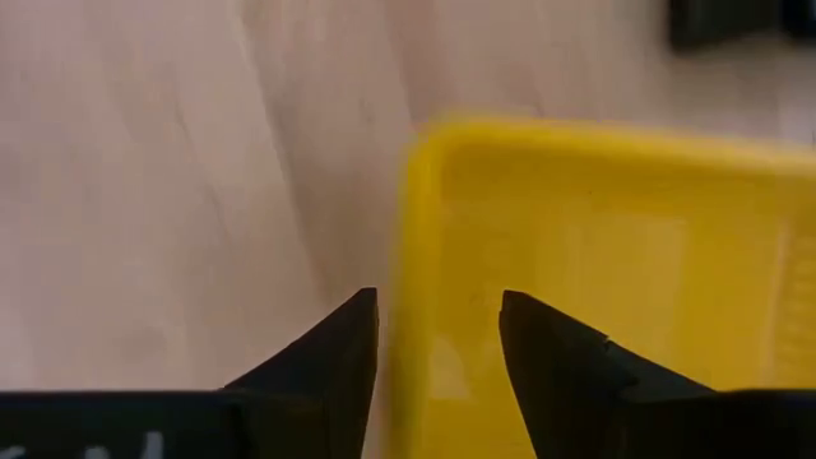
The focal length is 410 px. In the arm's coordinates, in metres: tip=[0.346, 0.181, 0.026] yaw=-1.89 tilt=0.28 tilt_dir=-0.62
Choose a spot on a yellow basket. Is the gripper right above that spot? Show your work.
Yellow basket: pixel (647, 228)
Going straight down, the gripper lands at: (428, 275)
Error right in the image ≈ 0.082 m
Error up in the image ≈ 0.016 m
Image right, in the arm's axes = (cos(yaw), sin(yaw)) = (cos(-1.89), sin(-1.89)) = (-0.314, -0.949)
Image up, in the arm's axes = (-sin(yaw), cos(yaw)) = (0.949, -0.314)
Move = error right · image right + error up · image up = 0.082 · (-0.314, -0.949) + 0.016 · (0.949, -0.314) = (-0.011, -0.083) m
New position = tip + move = (0.346, 0.181) + (-0.011, -0.083) = (0.335, 0.098) m
Distance to move = √((-0.011)² + (-0.083)²) = 0.084 m
Lined up (within 0.02 m)? 0.084 ≥ 0.02, so no
